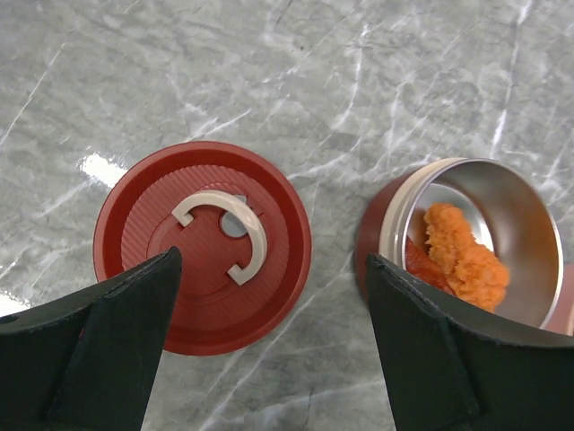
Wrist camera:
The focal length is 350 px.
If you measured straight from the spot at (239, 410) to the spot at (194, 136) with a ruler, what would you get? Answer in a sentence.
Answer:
The spot at (194, 136) lies at a distance from the spot at (239, 410) of about 163 millimeters.
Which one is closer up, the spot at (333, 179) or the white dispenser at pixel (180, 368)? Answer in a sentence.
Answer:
I don't see any white dispenser in this image.
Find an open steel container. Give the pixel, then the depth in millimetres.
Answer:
(392, 235), 184 millimeters
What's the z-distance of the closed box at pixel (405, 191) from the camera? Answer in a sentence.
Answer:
I can't spot any closed box.
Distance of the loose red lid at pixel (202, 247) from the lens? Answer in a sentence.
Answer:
Seen from the camera, the loose red lid at pixel (202, 247) lies at a depth of 192 millimeters.
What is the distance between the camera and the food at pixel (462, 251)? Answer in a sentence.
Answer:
The estimated depth of the food at pixel (462, 251) from the camera is 210 millimeters.
